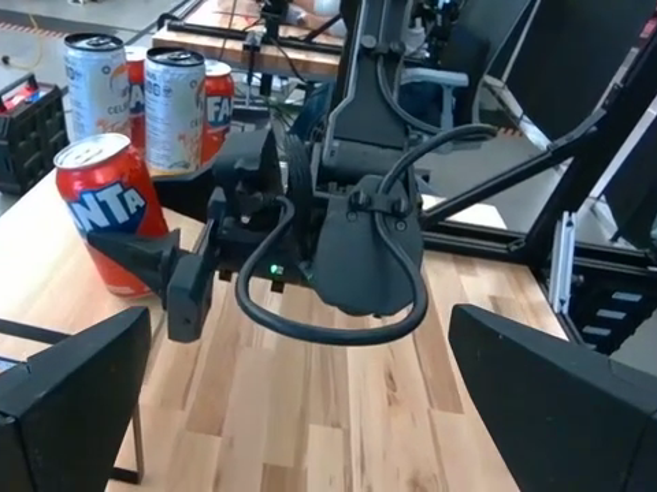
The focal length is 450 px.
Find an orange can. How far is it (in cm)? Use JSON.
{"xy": [216, 82], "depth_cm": 48.5}
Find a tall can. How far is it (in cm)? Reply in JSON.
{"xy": [95, 62], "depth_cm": 40.2}
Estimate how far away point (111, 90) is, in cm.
42.3
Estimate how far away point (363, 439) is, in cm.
46.3
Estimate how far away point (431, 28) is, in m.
1.67
